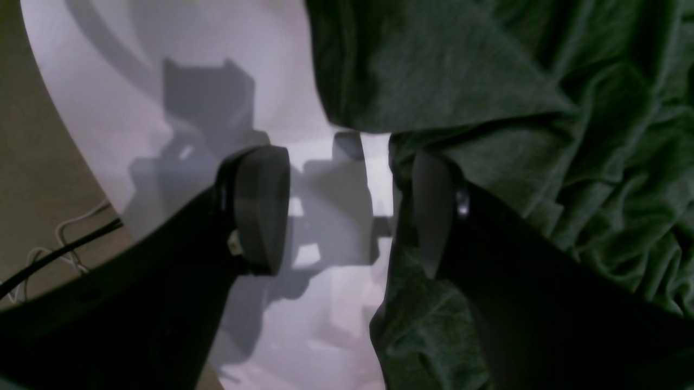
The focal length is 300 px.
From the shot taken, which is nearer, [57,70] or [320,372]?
[57,70]

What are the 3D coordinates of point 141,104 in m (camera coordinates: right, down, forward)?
(-0.104, -0.046, 0.150)

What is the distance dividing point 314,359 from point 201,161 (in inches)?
5.51

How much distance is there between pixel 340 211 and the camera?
16.9 centimetres

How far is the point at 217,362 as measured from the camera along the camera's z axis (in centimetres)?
18.7

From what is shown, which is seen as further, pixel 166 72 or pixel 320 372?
pixel 320 372

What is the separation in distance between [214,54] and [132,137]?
0.06 m

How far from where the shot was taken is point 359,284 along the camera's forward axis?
18.0 centimetres

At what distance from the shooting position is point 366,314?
0.18m

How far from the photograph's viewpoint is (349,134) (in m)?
0.16

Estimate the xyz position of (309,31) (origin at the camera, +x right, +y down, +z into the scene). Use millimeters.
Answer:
(-19, -81, 147)

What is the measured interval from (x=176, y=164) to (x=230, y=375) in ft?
0.45

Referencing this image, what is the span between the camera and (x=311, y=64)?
0.15 m

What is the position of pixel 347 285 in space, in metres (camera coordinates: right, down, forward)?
(0.000, 0.055, 0.180)

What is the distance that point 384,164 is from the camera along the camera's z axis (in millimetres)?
165

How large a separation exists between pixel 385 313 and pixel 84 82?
0.669 feet

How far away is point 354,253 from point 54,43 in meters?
0.18

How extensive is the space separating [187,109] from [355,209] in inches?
4.04

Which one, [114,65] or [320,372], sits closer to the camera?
[114,65]

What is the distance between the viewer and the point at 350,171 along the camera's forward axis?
6.47 inches

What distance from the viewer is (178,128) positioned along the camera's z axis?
153 mm
